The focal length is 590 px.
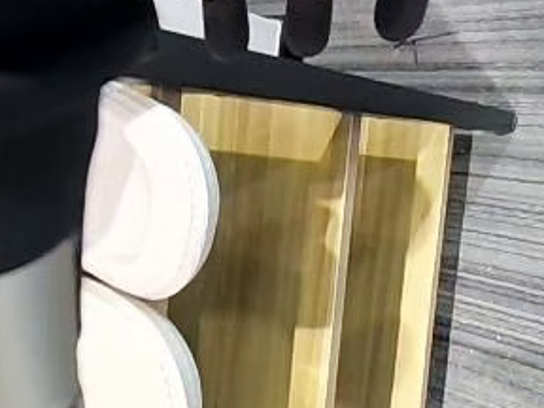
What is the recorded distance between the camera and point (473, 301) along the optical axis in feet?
2.20

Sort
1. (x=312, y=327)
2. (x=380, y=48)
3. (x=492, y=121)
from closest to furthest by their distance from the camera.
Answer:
(x=312, y=327), (x=492, y=121), (x=380, y=48)

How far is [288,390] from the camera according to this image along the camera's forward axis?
1.482ft

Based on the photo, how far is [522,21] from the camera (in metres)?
0.62

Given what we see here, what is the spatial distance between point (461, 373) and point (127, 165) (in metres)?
0.53

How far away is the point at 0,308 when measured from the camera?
0.05 meters

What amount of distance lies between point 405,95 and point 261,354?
8.62 inches

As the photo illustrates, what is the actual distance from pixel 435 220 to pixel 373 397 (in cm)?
18.9

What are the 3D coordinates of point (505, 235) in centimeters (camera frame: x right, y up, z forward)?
(23.7, -3.1, 64.9)

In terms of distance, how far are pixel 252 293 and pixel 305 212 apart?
8.1 cm

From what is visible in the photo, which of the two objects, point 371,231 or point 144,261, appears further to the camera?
point 371,231

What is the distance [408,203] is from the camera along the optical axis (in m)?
0.59

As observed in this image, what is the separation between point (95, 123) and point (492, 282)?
2.159 feet

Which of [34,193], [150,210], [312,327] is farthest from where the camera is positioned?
[312,327]

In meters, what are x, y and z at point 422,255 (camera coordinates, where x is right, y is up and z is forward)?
(0.143, -0.049, 0.601)

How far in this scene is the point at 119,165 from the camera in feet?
0.92

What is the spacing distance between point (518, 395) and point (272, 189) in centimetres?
37.9

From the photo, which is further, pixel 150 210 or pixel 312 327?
pixel 312 327

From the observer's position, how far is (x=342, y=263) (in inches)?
16.80

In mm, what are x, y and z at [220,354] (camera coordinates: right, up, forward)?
(-43, -122, 487)

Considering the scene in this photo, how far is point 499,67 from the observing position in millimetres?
639

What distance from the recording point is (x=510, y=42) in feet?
2.07

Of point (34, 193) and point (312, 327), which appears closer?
point (34, 193)
